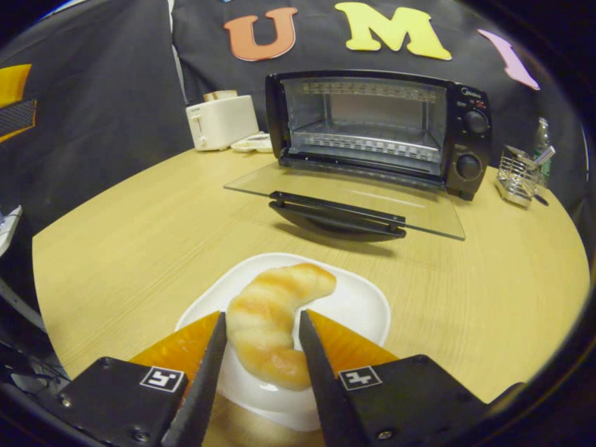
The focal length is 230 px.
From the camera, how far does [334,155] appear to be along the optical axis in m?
0.37

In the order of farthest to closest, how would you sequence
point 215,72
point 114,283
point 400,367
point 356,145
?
point 215,72 > point 356,145 > point 114,283 > point 400,367

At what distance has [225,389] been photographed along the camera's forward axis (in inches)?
3.96

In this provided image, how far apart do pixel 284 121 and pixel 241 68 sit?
494mm

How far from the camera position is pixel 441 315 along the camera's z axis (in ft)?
0.48

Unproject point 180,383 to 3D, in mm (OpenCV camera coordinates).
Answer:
(-39, 67, 55)

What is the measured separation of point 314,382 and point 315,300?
0.285ft

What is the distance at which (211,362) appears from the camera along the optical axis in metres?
0.08

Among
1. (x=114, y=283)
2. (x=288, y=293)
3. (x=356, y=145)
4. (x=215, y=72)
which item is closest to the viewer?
(x=288, y=293)

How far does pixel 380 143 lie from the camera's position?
14.44 inches

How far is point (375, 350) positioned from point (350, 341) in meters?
0.02

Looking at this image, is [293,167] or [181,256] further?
[293,167]

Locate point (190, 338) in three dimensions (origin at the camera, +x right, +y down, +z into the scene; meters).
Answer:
(-0.055, 0.071, 0.098)

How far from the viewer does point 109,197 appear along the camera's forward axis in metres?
0.40

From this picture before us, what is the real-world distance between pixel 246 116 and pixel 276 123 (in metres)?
0.34

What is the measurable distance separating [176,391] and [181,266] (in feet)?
0.60

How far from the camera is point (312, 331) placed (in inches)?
4.63

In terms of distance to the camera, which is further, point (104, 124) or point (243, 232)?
point (104, 124)

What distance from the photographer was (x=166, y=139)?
2.454 feet

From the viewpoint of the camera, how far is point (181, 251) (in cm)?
23.2

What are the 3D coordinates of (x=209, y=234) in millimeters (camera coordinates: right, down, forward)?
(-107, 15, 260)

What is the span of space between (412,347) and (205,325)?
14.6 cm

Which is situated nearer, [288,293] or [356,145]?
[288,293]
